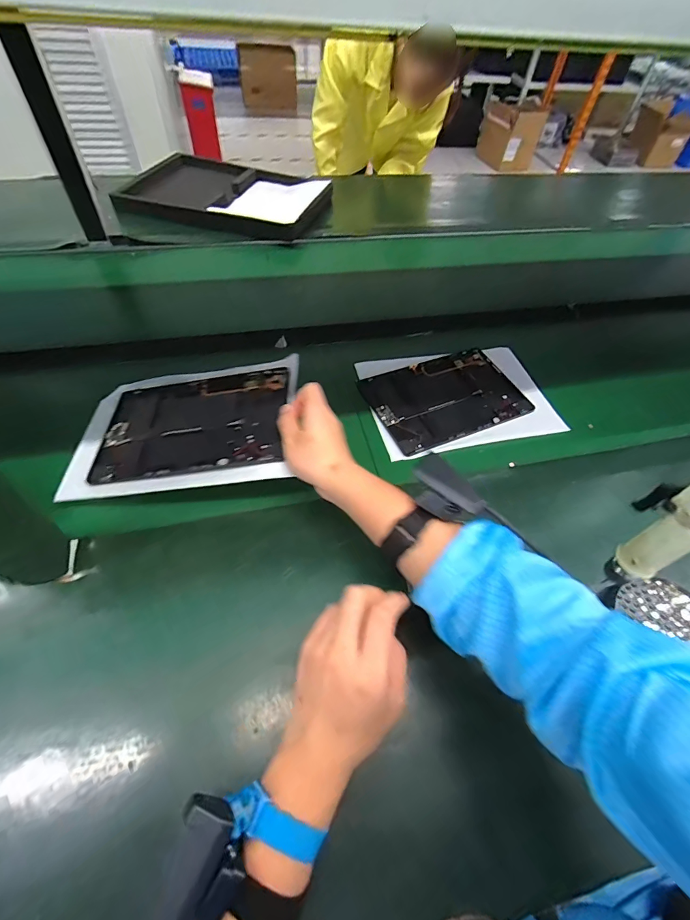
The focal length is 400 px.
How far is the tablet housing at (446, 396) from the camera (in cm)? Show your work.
Edges: (358, 381), (534, 408)
True span ≈ 28.6 cm
Apparent span = √((534 − 358)² + (408 − 381)²) = 178 px
Depth = focal length × true span ÷ apparent span = 400 × 28.6 ÷ 178 = 64.3 cm
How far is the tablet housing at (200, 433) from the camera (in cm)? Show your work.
Edges: (87, 475), (281, 447)
True span ≈ 24.7 cm
Apparent span = √((281 − 87)² + (475 − 447)²) = 196 px
Depth = focal length × true span ÷ apparent span = 400 × 24.7 ÷ 196 = 50.4 cm
